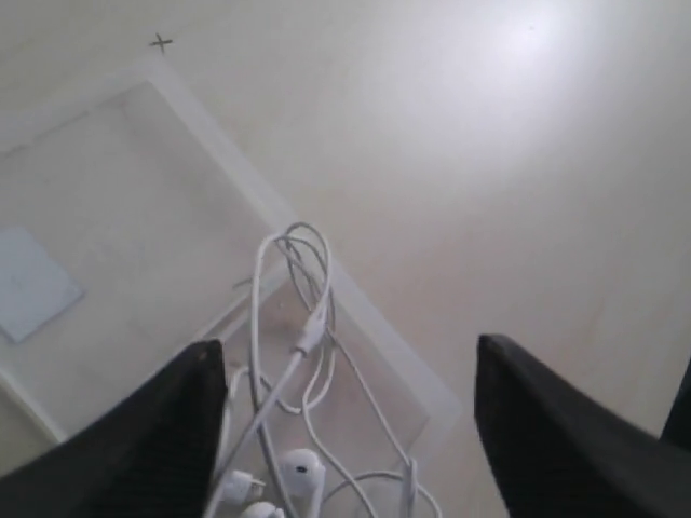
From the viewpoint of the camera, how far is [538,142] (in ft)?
1.07

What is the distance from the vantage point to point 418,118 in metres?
0.28

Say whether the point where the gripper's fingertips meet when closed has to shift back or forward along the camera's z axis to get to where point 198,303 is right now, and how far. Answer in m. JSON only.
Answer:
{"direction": "forward", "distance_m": 0.078}

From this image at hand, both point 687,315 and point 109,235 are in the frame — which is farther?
point 687,315

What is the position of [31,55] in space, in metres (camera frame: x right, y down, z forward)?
(-0.113, -0.065, 0.195)

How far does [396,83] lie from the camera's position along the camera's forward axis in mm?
282

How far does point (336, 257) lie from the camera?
23.3 cm

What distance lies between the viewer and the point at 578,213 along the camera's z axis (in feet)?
1.06

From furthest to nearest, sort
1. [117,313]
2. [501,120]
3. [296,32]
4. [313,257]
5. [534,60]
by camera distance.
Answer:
[534,60], [501,120], [296,32], [313,257], [117,313]

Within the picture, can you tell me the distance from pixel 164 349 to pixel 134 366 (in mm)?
11

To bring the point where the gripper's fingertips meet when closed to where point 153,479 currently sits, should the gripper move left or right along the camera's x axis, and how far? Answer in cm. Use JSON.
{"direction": "left", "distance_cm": 3.0}

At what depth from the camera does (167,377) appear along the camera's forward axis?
0.320ft

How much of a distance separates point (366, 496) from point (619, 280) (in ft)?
0.69

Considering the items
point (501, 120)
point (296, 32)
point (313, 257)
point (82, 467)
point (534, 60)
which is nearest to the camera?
point (82, 467)

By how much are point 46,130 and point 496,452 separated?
178mm

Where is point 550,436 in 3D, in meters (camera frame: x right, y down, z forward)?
(0.032, 0.031, 0.083)

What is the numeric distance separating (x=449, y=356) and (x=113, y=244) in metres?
0.15

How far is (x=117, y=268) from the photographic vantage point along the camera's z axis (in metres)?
0.19

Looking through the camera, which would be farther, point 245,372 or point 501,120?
point 501,120

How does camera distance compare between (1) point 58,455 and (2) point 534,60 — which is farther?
(2) point 534,60

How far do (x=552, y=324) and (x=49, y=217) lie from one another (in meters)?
0.24

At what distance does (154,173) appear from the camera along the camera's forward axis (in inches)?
8.05

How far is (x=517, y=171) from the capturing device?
0.31 metres

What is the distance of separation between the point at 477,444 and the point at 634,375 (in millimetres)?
125

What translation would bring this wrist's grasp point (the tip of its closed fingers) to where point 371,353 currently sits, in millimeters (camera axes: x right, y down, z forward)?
(11, 19, 108)

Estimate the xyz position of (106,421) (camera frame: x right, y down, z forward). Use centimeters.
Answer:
(-3.7, 2.9, 8.4)

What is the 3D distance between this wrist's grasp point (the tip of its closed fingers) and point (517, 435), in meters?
0.04
